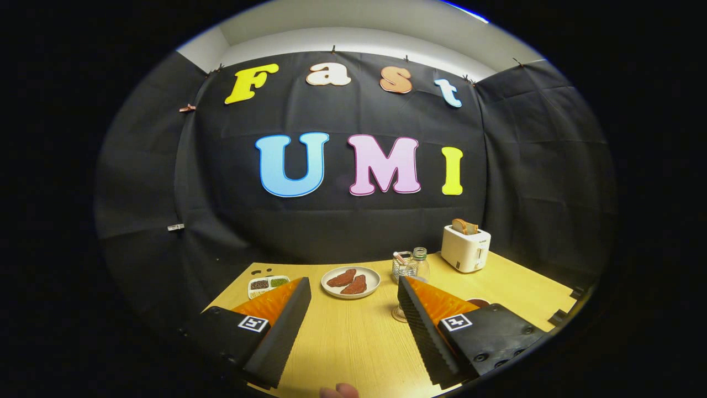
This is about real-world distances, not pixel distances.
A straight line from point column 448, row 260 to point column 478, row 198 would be 0.588 m long.
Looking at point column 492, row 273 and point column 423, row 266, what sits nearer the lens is point column 423, row 266.
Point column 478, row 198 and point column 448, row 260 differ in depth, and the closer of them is point column 448, row 260.
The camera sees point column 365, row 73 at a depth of 0.765 m.
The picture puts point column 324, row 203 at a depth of 0.742 m.
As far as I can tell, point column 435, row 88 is 0.875 m from the camera.
